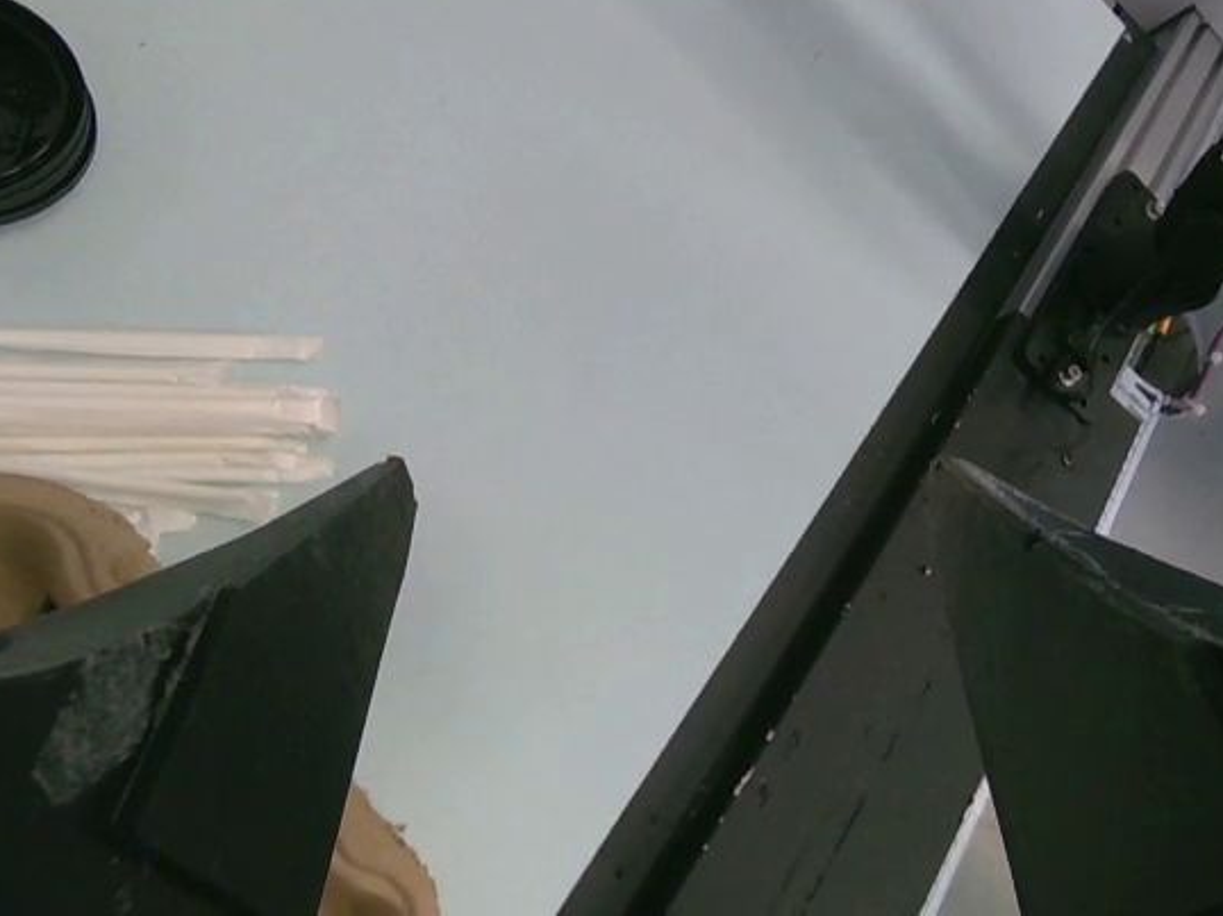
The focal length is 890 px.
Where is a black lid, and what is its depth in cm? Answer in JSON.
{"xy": [19, 121], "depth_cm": 34.0}
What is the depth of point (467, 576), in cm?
39.2
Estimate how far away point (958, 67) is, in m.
0.60
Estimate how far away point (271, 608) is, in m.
0.10
